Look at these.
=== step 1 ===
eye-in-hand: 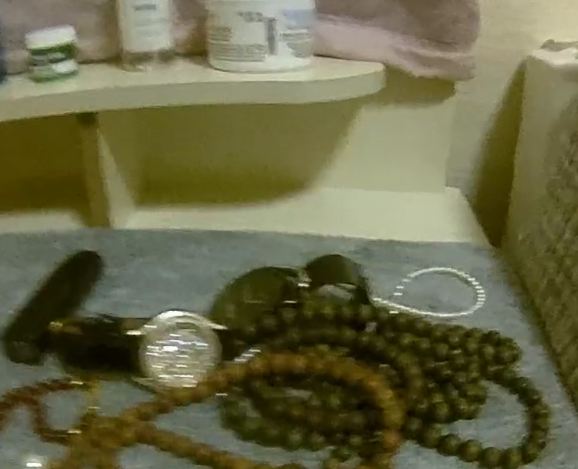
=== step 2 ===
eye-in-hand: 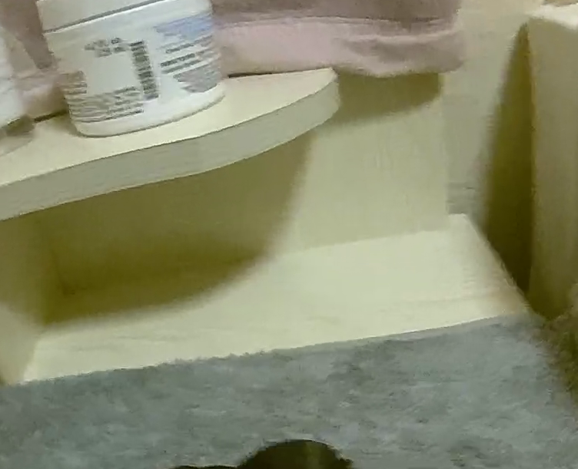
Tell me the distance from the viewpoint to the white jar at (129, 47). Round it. approximately 18 cm
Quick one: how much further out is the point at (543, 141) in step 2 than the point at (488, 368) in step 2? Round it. approximately 10 cm
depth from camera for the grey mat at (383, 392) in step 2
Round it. approximately 20 cm
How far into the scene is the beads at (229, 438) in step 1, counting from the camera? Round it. approximately 20 cm
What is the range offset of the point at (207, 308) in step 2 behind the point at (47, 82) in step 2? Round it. approximately 4 cm
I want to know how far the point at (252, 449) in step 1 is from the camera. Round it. approximately 20 cm
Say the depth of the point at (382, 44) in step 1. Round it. approximately 36 cm
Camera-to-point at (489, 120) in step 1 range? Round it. approximately 43 cm
